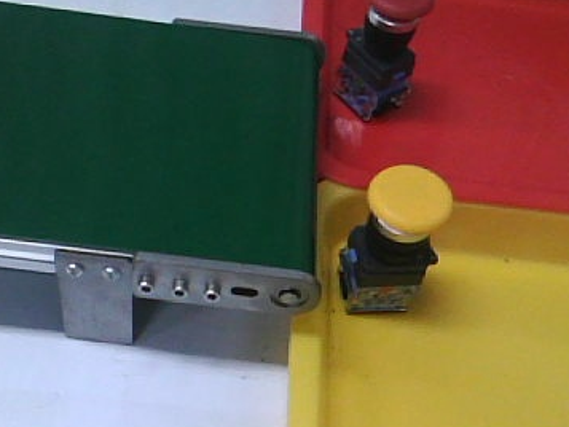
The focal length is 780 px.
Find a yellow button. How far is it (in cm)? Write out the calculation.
Position in the image: (410, 198)
Opposite edges: (382, 171), (437, 226)
Span in the image = √((437 − 382)² + (226 − 171)²) = 78 px
True span ≈ 3.6 cm
Distance = focal length × true span / span in the image = 780 × 3.6 / 78 = 36.0 cm
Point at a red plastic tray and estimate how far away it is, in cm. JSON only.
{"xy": [552, 102], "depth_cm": 49.7}
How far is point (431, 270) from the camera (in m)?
0.420
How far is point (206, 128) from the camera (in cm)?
36.9
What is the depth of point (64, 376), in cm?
37.4
